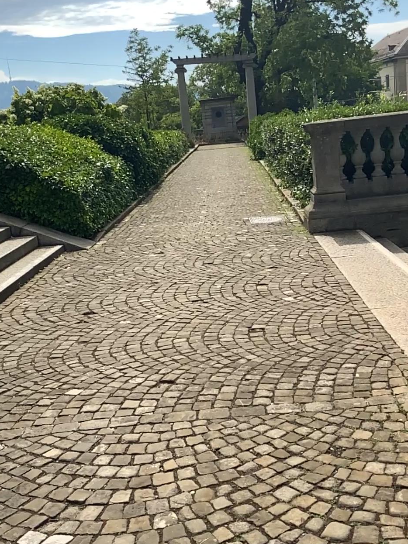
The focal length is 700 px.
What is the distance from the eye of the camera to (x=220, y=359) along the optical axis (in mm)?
4489

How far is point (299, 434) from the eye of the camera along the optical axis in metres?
3.39

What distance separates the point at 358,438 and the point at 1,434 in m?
1.89

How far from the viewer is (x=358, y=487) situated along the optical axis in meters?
2.86

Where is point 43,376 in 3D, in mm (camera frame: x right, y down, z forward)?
(-1063, 692, 4719)

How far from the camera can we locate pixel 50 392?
4.36 meters

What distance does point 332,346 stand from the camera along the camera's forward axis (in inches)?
179

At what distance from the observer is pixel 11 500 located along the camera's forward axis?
307cm

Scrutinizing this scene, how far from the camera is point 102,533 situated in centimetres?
274

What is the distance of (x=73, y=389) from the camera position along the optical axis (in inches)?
171

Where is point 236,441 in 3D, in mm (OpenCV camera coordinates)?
(161, 818, 3377)

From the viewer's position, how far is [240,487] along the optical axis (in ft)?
9.70

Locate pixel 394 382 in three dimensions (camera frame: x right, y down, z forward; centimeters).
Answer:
(108, 63, 392)
